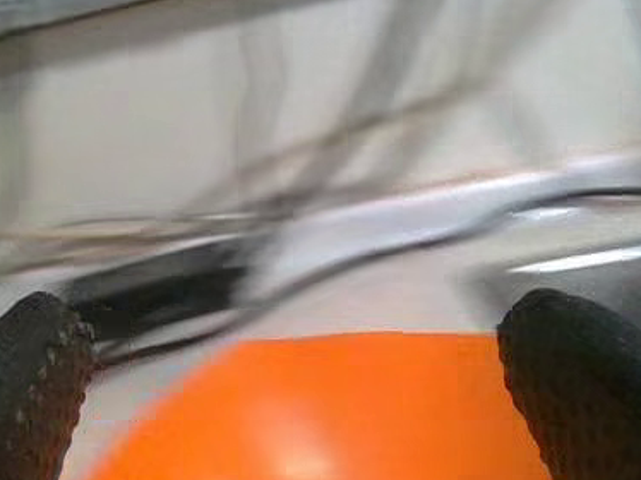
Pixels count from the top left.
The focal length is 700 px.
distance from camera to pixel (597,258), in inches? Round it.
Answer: 18 in.
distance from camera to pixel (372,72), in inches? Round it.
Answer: 18 in.
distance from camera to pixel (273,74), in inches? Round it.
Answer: 18 in.
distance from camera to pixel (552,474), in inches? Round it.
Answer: 4 in.
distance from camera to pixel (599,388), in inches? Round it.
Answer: 3 in.
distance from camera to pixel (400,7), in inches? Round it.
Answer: 18 in.
